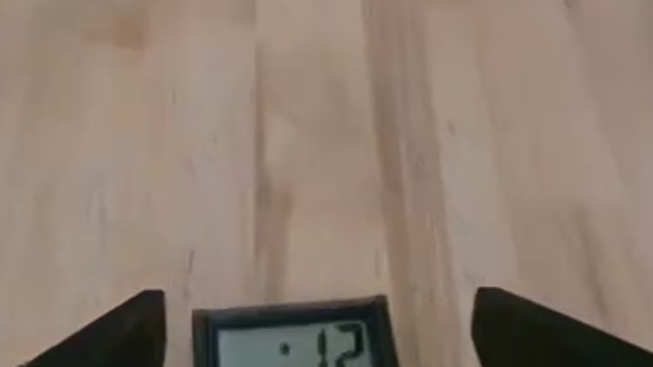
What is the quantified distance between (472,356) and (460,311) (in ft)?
0.052

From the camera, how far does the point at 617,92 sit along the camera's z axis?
26.3 cm

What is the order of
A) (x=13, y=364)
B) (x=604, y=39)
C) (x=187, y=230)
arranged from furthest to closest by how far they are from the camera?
(x=604, y=39), (x=187, y=230), (x=13, y=364)

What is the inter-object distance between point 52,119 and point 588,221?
20.9 cm

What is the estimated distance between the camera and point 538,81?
10.30 inches

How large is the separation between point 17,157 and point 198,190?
0.071 meters

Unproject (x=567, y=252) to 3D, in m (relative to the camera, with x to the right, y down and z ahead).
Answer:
(0.087, 0.025, 0.223)

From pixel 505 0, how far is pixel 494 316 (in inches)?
8.54

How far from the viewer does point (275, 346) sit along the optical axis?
18.5 cm

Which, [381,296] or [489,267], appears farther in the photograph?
[489,267]

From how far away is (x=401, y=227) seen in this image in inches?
8.69

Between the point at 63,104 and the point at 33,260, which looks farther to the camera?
the point at 63,104

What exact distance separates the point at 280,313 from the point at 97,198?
8.1cm

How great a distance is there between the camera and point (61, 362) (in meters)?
0.071

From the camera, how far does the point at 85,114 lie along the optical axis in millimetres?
227

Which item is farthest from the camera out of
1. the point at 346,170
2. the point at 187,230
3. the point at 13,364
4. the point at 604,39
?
the point at 604,39

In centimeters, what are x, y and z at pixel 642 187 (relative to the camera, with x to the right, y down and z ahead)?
(12.1, 0.2, 24.2)

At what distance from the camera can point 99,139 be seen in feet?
0.730

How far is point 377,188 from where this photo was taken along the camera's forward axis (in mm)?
227

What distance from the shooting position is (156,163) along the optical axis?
221 millimetres

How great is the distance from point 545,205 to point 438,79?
6.7cm

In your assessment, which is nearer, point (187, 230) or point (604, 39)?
point (187, 230)

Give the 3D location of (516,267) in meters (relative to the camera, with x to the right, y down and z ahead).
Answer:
(0.067, 0.030, 0.218)
